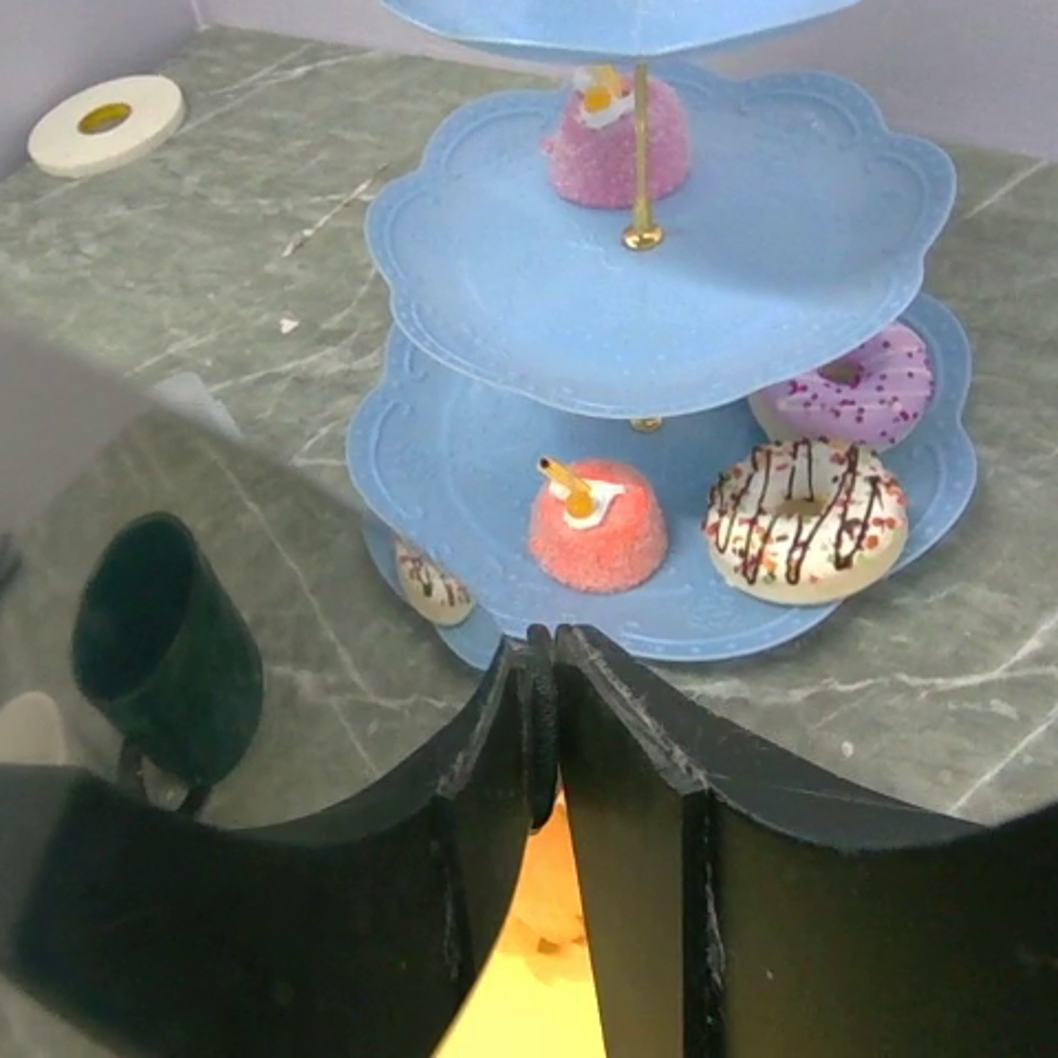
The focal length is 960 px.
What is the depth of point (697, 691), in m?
0.353
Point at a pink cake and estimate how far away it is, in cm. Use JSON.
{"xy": [611, 148], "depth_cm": 35.7}
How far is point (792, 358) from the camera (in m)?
0.292
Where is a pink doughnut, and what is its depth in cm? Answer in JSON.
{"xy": [865, 391], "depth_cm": 37.5}
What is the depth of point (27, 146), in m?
0.741
